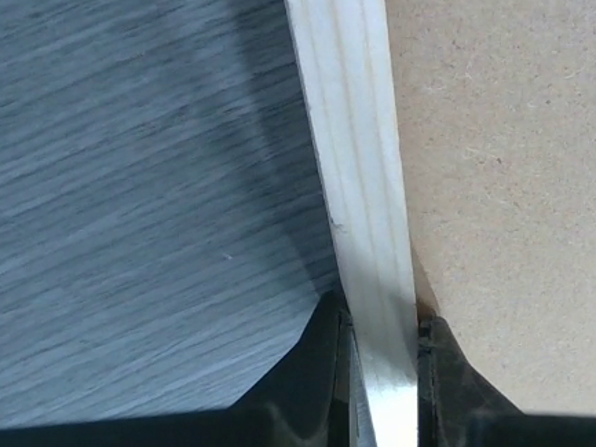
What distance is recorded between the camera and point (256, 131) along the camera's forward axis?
0.407 feet

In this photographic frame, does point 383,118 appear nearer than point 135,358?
Yes

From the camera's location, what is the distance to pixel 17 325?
0.482 feet

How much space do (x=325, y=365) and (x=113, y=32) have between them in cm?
6.8

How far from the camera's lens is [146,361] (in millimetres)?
158

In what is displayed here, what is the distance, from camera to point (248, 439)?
0.039 meters

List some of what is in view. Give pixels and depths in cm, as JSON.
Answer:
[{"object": "pale rail", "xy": [348, 125], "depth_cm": 11.6}]

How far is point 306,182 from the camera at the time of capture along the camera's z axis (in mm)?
132

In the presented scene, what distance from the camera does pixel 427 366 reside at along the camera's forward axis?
10.2 centimetres

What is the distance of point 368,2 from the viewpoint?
0.105 meters

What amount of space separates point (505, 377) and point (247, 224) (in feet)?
0.309

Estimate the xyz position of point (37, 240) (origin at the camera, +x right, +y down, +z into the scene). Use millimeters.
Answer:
(-53, 4, 134)

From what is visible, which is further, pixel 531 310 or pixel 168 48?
pixel 531 310

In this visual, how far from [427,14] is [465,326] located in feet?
0.282

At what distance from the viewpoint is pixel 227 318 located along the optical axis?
0.501 ft

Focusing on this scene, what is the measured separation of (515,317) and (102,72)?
0.116m

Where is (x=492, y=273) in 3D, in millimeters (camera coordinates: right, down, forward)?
(50, 13, 148)

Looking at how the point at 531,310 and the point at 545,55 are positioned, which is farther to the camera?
the point at 531,310
